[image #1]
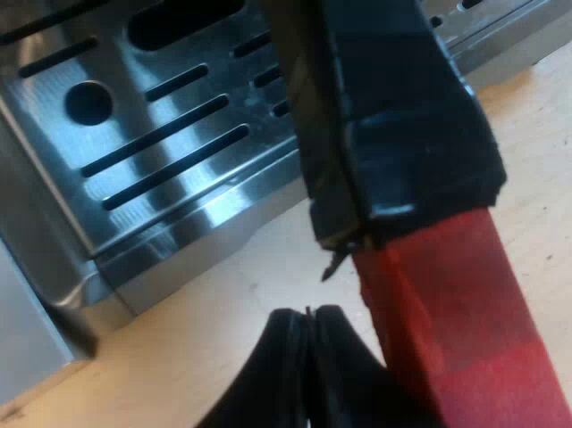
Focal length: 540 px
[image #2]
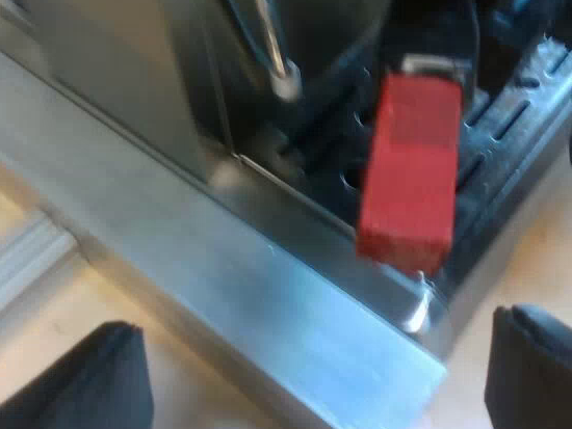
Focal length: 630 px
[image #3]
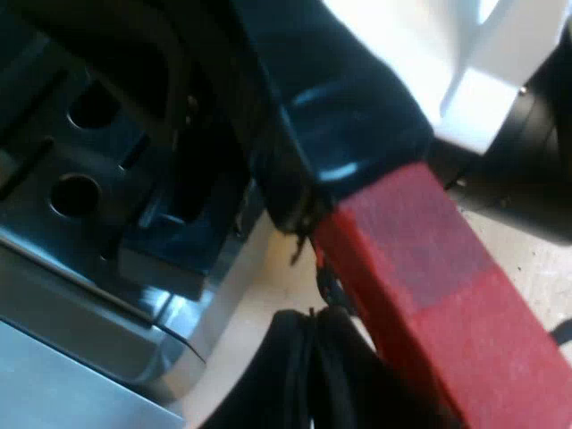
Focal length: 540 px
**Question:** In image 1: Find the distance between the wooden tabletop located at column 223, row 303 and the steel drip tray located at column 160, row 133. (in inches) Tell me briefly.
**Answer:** It's about 3.6 inches.

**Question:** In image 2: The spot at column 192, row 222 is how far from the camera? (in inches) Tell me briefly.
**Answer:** Looks like 11.9 inches.

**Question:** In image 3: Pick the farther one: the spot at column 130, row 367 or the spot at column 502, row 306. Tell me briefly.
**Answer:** I'd go with the spot at column 130, row 367.

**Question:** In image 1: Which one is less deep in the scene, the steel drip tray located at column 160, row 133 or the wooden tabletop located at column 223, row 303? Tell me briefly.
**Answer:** The steel drip tray is closer to the camera.

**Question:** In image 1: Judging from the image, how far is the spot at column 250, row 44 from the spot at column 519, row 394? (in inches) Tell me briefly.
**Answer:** I get 7.7 inches.

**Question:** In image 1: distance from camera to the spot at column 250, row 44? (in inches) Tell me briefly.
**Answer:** 9.3 inches or so.

